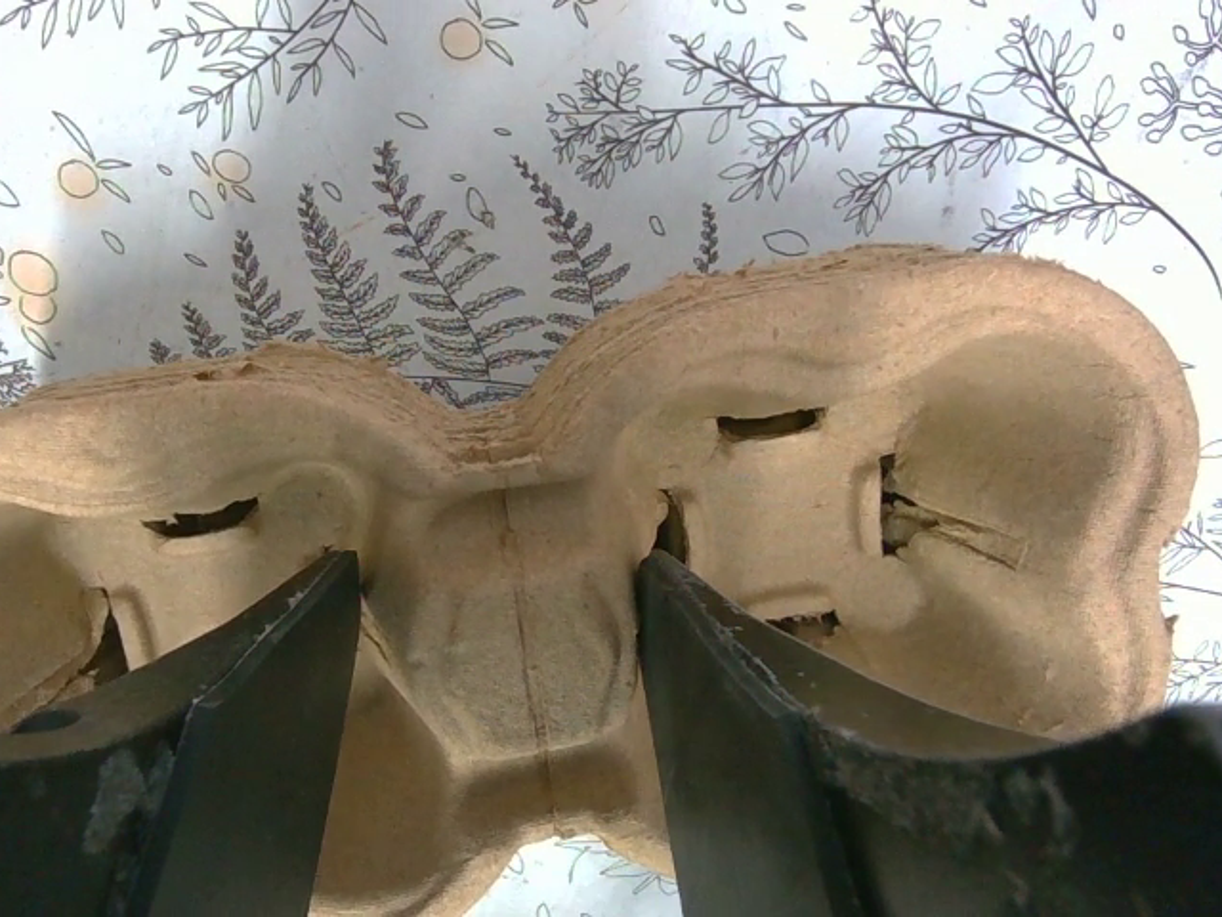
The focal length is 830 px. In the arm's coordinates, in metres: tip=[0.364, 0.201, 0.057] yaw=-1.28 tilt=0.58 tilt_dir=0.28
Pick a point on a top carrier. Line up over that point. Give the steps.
Top carrier: at (522, 459)
Spot straight below the gripper: (494, 569)
Error right in the picture ≈ 0.005 m
Error up in the picture ≈ 0.026 m
Picture right, in the arm's axes = (cos(yaw), sin(yaw)) = (cos(-1.28), sin(-1.28)) = (0.287, -0.958)
Picture up, in the arm's axes = (-sin(yaw), cos(yaw)) = (0.958, 0.287)
Move = error right · picture right + error up · picture up = 0.005 · (0.287, -0.958) + 0.026 · (0.958, 0.287) = (0.026, 0.003) m
Goal = tip + move = (0.364, 0.201) + (0.026, 0.003) = (0.390, 0.204) m
Distance to move = √(0.026² + 0.003²) = 0.026 m
Lined up before the move (within 0.02 m)? 0.026 ≥ 0.02, so no
